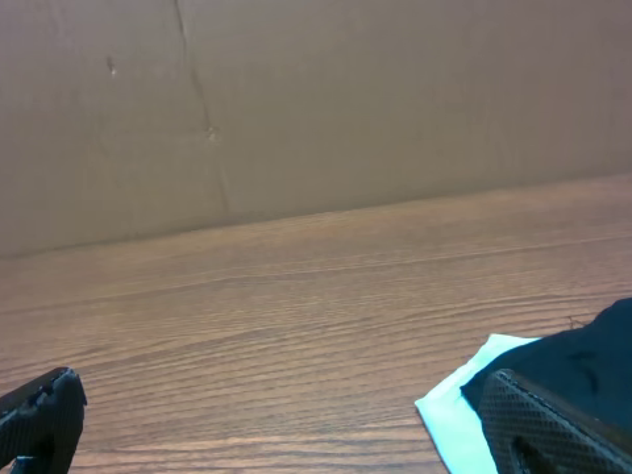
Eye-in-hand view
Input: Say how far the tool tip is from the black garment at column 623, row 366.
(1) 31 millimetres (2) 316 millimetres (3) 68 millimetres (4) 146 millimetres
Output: 2
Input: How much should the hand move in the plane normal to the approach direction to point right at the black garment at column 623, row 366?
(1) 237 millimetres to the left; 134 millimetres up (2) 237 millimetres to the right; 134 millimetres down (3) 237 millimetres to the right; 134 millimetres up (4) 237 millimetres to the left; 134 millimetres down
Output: 2
